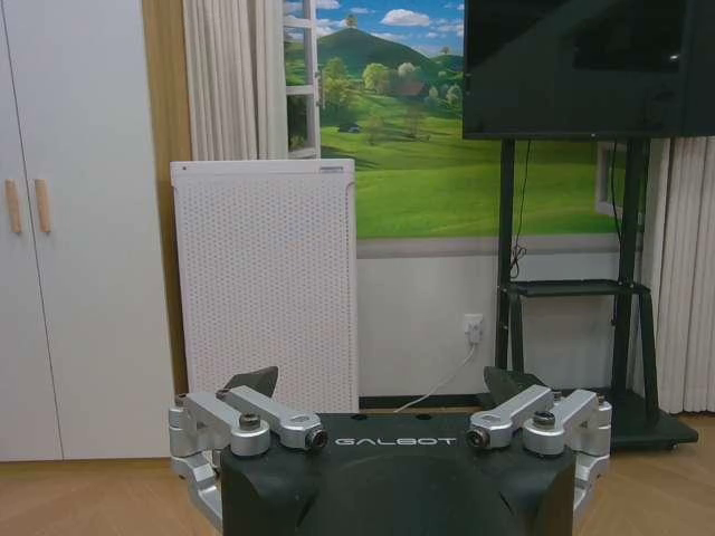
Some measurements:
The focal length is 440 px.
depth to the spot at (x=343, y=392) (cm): 142
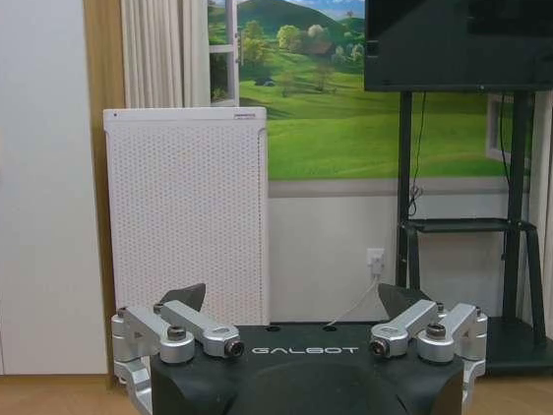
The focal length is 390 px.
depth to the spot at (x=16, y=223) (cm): 137
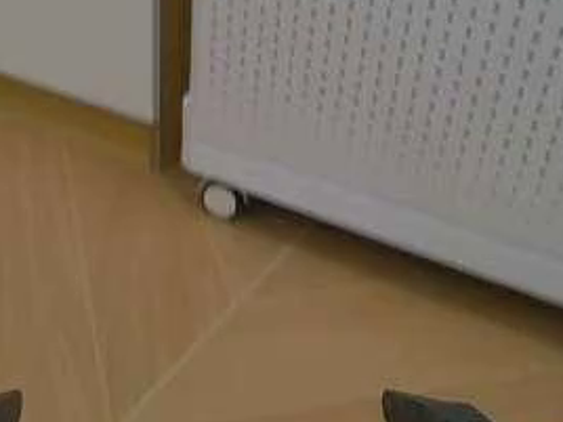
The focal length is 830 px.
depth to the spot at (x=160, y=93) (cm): 91
